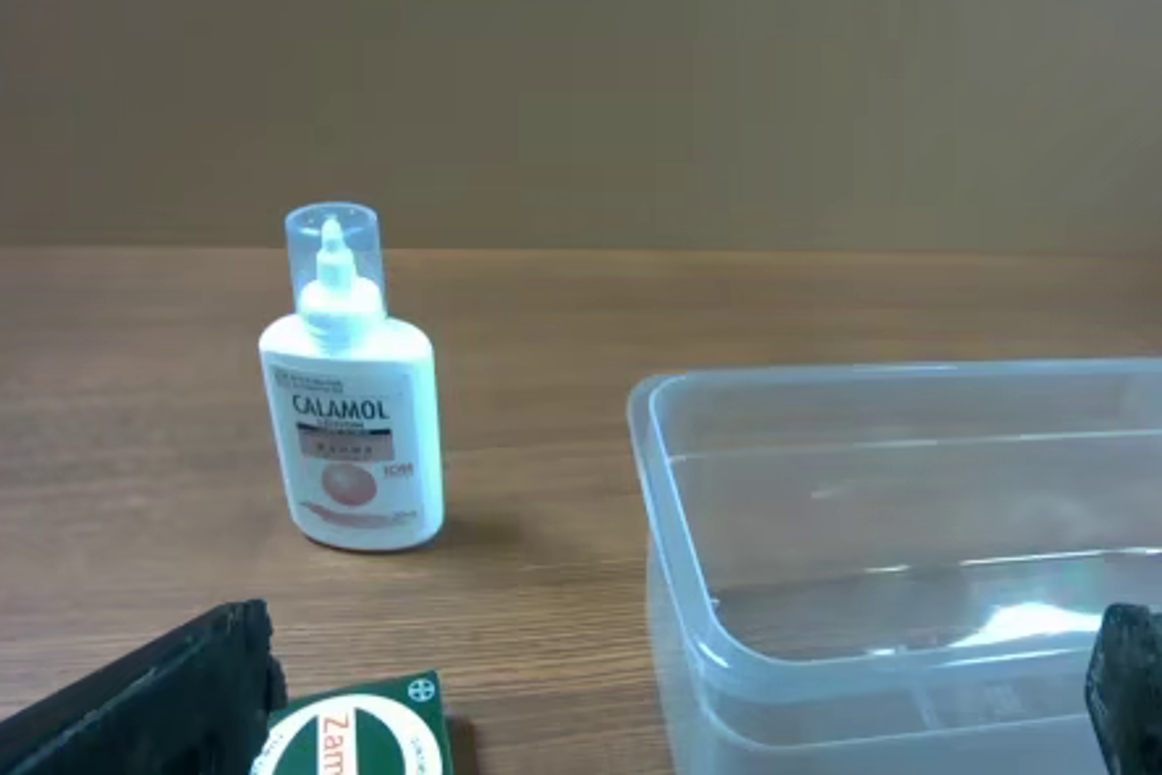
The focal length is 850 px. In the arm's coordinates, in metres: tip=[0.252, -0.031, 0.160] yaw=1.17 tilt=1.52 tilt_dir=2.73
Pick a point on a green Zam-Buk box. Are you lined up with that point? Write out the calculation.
Green Zam-Buk box: pixel (357, 760)
Going straight down, the gripper lands: below the image
Offset right in the image ≈ -0.078 m
Offset up in the image ≈ 0.084 m
Image right, in the arm's axes = (cos(yaw), sin(yaw)) = (cos(1.17), sin(1.17)) = (0.390, 0.921)
Image up, in the arm's axes = (-sin(yaw), cos(yaw)) = (-0.921, 0.390)
Move = offset right · image right + offset up · image up = -0.078 · (0.390, 0.921) + 0.084 · (-0.921, 0.390) = (-0.108, -0.039) m
New position = tip + move = (0.252, -0.031) + (-0.108, -0.039) = (0.144, -0.070) m
Length of the move = √((-0.108)² + (-0.039)²) = 0.115 m
Lined up (within 0.02 m)? 0.115 ≥ 0.02, so no
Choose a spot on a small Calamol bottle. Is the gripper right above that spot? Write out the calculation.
Small Calamol bottle: pixel (346, 357)
Going straight down, the gripper lands: below the image
Offset right in the image ≈ -0.110 m
Offset up in the image ≈ 0.189 m
Image right, in the arm's axes = (cos(yaw), sin(yaw)) = (cos(1.17), sin(1.17)) = (0.390, 0.921)
Image up, in the arm's axes = (-sin(yaw), cos(yaw)) = (-0.921, 0.390)
Move = offset right · image right + offset up · image up = -0.110 · (0.390, 0.921) + 0.189 · (-0.921, 0.390) = (-0.217, -0.028) m
New position = tip + move = (0.252, -0.031) + (-0.217, -0.028) = (0.035, -0.059) m
Length of the move = √((-0.217)² + (-0.028)²) = 0.219 m
Lined up (within 0.02 m)? 0.219 ≥ 0.02, so no
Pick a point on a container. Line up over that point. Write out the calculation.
Container: pixel (914, 514)
Going straight down, the gripper lands: below the image
Offset right in the image ≈ 0.108 m
Offset up in the image ≈ 0.204 m
Image right, in the arm's axes = (cos(yaw), sin(yaw)) = (cos(1.17), sin(1.17)) = (0.390, 0.921)
Image up, in the arm's axes = (-sin(yaw), cos(yaw)) = (-0.921, 0.390)
Move = offset right · image right + offset up · image up = 0.108 · (0.390, 0.921) + 0.204 · (-0.921, 0.390) = (-0.146, 0.179) m
New position = tip + move = (0.252, -0.031) + (-0.146, 0.179) = (0.106, 0.148) m
Length of the move = √((-0.146)² + 0.179²) = 0.231 m
Lined up already (within 0.02 m)? 0.231 ≥ 0.02, so no
